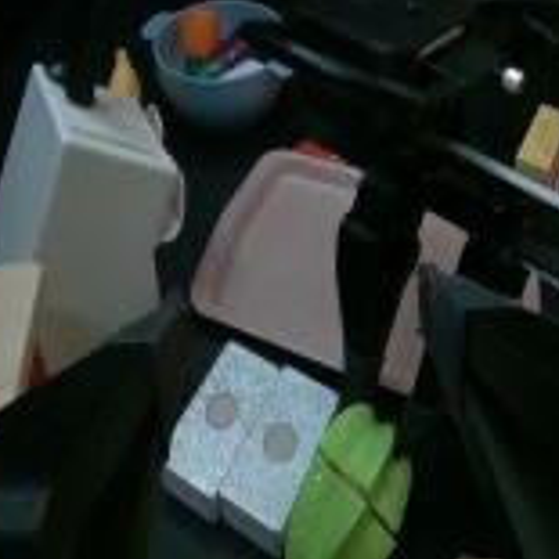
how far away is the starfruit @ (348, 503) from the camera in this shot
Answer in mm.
283 mm
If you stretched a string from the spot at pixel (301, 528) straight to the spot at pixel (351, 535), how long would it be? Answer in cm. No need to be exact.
3 cm
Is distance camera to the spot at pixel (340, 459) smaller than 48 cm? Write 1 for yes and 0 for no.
1
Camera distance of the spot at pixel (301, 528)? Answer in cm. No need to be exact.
29 cm
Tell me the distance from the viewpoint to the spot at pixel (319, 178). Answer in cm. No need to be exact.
53 cm
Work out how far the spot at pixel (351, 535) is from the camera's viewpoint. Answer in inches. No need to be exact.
11 in
